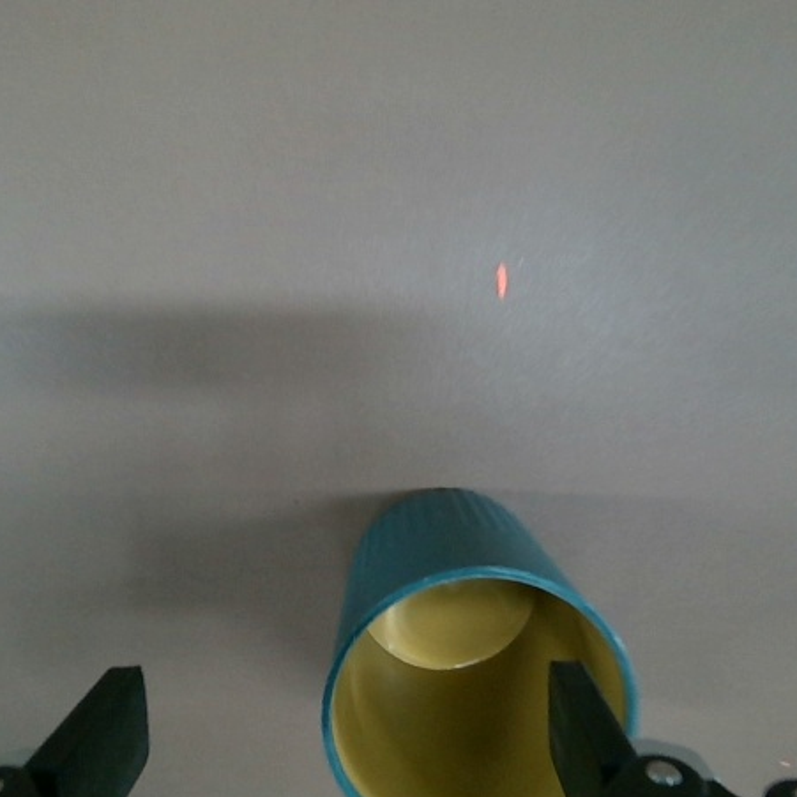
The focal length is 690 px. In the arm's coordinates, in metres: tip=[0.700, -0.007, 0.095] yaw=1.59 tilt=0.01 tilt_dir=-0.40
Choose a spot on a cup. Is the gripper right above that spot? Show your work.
Cup: at (433, 573)
Spot straight below the gripper: (350, 657)
Offset right in the picture ~ 0.021 m
Offset up in the picture ~ 0.020 m
Picture right, in the arm's axes = (cos(yaw), sin(yaw)) = (cos(1.59), sin(1.59)) = (-0.019, 1.000)
Picture up, in the arm's axes = (-sin(yaw), cos(yaw)) = (-1.000, -0.019)
Move = offset right * picture right + offset up * picture up = 0.021 * (-0.019, 1.000) + 0.020 * (-1.000, -0.019) = (-0.020, 0.021) m
Goal = tip + move = (0.700, -0.007) + (-0.020, 0.021) = (0.680, 0.014) m
Distance to move = sqrt((-0.020)**2 + 0.021**2) = 0.029 m
Lined up (within 0.02 m)? 0.029 >= 0.02, so no
